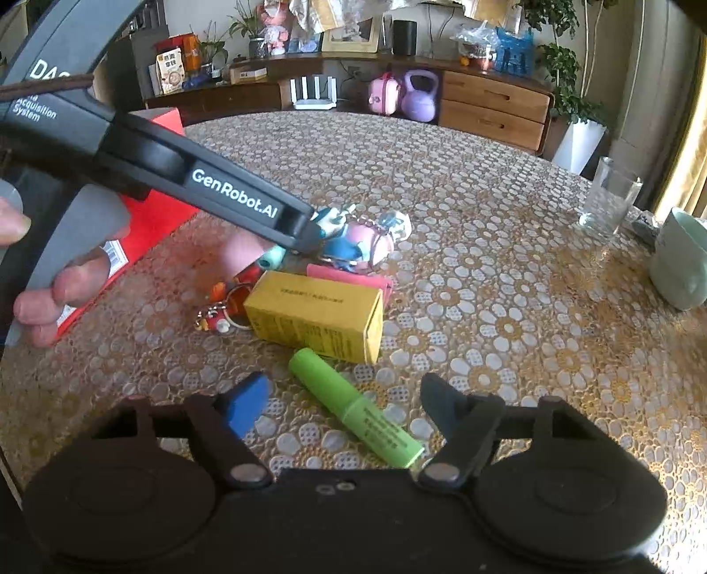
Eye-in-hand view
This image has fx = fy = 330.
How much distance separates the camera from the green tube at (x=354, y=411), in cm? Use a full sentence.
From where the picture was taken, the green tube at (x=354, y=411) is about 14.4 cm away.
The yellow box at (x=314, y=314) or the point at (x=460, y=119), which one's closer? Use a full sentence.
Between the point at (x=460, y=119) and the yellow box at (x=314, y=314), the one closer to the camera is the yellow box at (x=314, y=314).
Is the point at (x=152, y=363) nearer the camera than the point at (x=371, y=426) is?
No.
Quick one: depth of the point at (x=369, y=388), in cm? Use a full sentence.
The distance from the camera to the point at (x=369, y=388) is 17.0 cm.
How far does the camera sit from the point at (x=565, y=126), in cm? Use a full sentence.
The range from the camera to the point at (x=565, y=126) is 107.1 cm.
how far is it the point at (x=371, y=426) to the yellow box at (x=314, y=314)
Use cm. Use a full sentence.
The yellow box at (x=314, y=314) lies at a distance from the point at (x=371, y=426) of about 6.0 cm.
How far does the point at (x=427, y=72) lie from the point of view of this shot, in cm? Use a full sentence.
The point at (x=427, y=72) lies at roughly 120.9 cm from the camera.
